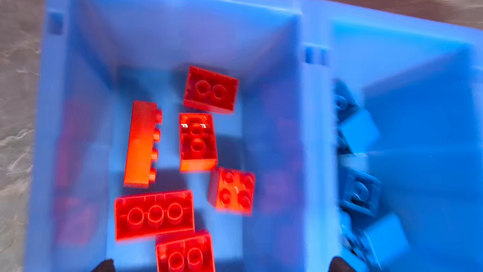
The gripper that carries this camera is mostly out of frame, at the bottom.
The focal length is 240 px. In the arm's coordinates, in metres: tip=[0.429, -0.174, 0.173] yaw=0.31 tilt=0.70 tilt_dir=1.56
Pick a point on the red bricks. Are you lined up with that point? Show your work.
Red bricks: at (154, 215)
Where the gripper would land if it went straight down: (187, 222)
Gap right in the image ≈ -0.028 m
Gap up in the image ≈ 0.006 m
Image right, in the arm's axes = (cos(yaw), sin(yaw)) = (cos(0.31), sin(0.31)) = (0.952, 0.305)
Image up, in the arm's axes = (-sin(yaw), cos(yaw)) = (-0.305, 0.952)
Move = gap right · image right + gap up · image up = -0.028 · (0.952, 0.305) + 0.006 · (-0.305, 0.952) = (-0.028, -0.003) m
Target = tip + move = (0.429, -0.174) + (-0.028, -0.003) = (0.401, -0.177) m
Length of the move = √((-0.028)² + (-0.003)²) = 0.028 m
Lined up (within 0.02 m)? 0.028 ≥ 0.02, so no
